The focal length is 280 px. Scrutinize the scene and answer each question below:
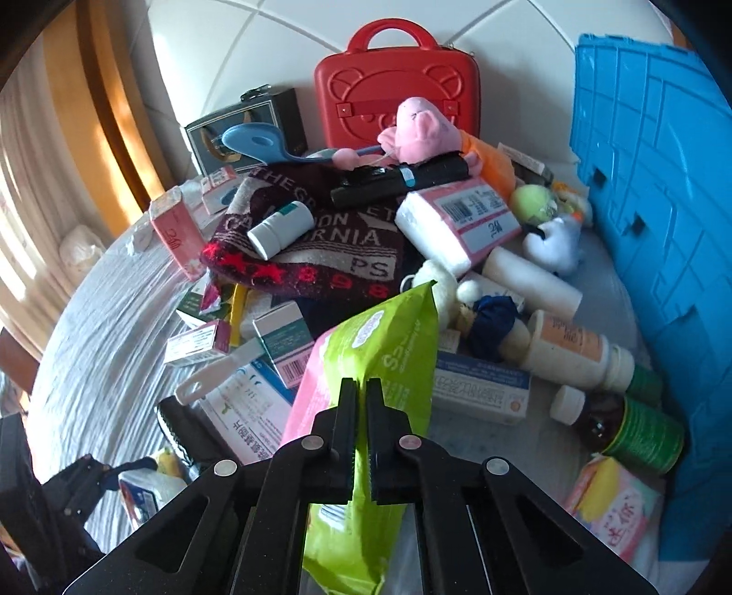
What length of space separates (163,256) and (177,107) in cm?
55.8

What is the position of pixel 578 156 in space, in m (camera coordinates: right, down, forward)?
(0.309, -0.221, 0.263)

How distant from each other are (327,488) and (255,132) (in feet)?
0.80

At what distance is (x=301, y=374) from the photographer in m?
0.20

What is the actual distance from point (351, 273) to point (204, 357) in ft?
0.50

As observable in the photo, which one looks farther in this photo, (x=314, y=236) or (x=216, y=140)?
(x=216, y=140)

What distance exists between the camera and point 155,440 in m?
0.20

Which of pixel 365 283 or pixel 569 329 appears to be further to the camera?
pixel 365 283

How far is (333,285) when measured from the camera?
0.24 m

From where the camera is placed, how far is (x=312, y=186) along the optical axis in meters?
0.29

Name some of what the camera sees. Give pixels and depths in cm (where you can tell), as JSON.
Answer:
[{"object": "tennis ball", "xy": [530, 202], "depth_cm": 26.9}, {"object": "pink plush toy", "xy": [420, 133], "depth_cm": 26.0}, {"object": "blue plastic crate", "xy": [653, 229]}, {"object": "white stick tube", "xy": [279, 229], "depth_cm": 24.2}, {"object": "green-and-pink wet wipes pack", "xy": [366, 366], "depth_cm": 11.9}, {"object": "red carry case", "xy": [397, 101]}]

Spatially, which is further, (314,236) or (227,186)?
(227,186)

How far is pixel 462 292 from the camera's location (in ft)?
0.66

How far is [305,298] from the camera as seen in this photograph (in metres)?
0.24

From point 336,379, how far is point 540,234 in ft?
0.80

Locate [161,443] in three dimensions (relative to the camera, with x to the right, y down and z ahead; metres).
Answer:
(-0.192, 0.126, 0.201)

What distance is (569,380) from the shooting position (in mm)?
162

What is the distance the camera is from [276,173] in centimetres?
26.9
